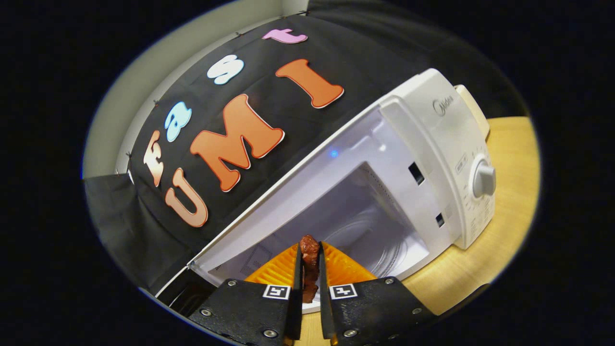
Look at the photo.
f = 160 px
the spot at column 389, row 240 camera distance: 0.213 metres
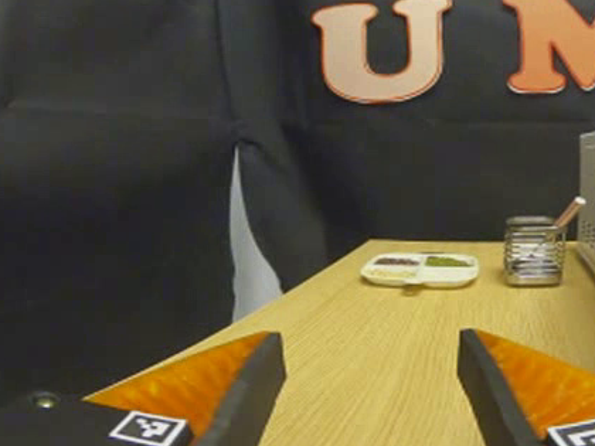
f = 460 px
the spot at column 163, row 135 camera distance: 0.940 metres
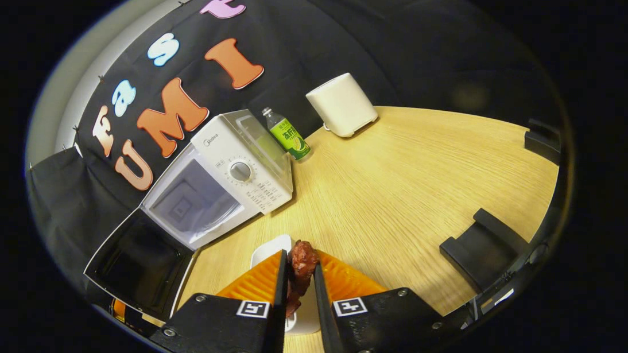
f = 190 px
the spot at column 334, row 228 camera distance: 0.258 metres
